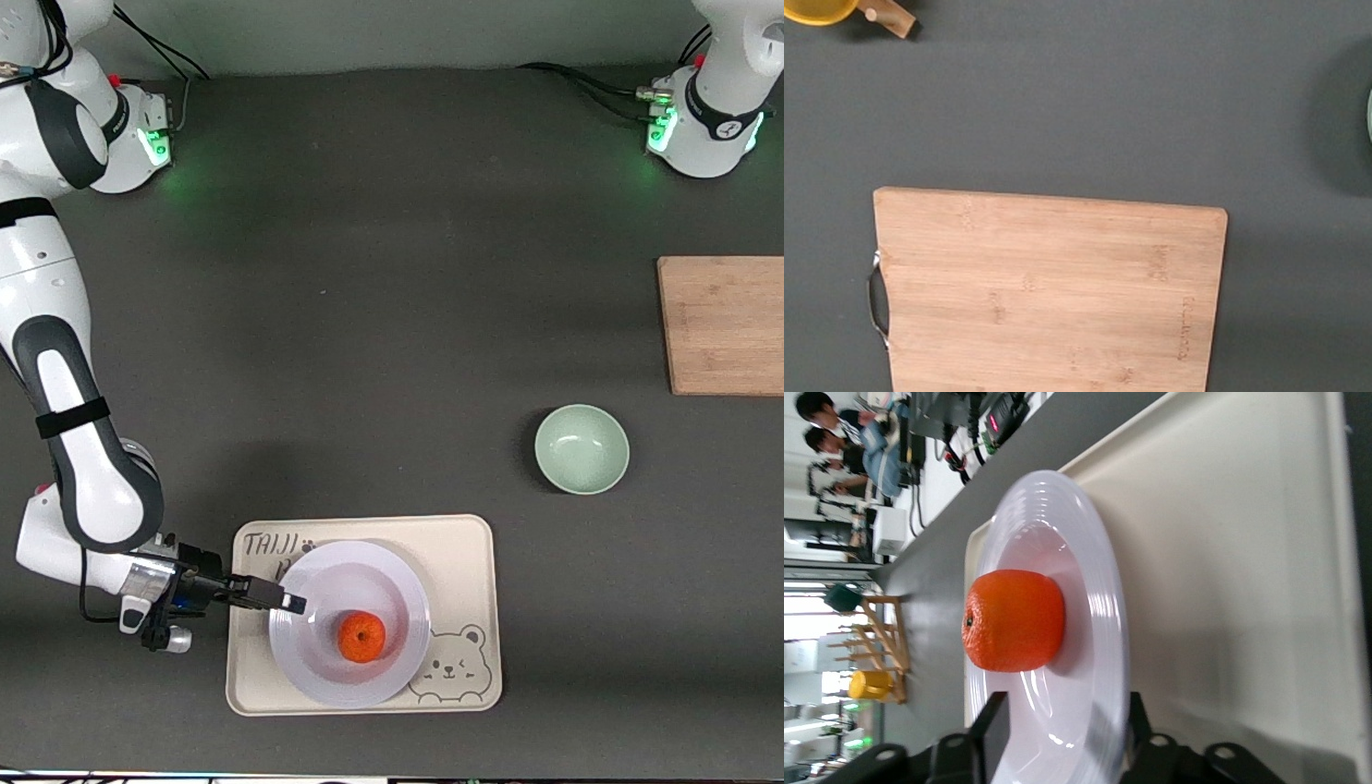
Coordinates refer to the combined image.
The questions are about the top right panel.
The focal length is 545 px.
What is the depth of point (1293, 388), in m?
0.547
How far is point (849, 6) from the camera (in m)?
0.420
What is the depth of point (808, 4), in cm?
39.2
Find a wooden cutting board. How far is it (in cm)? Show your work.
Pixel: (1052, 308)
Endpoints: (888, 300), (1215, 321)
Size in pixels = √((1215 - 888)² + (321 - 300)²) = 328 px
Real size ≈ 32.5 cm
Depth = focal length × real size / size in pixels = 545 × 32.5 / 328 = 54.0 cm
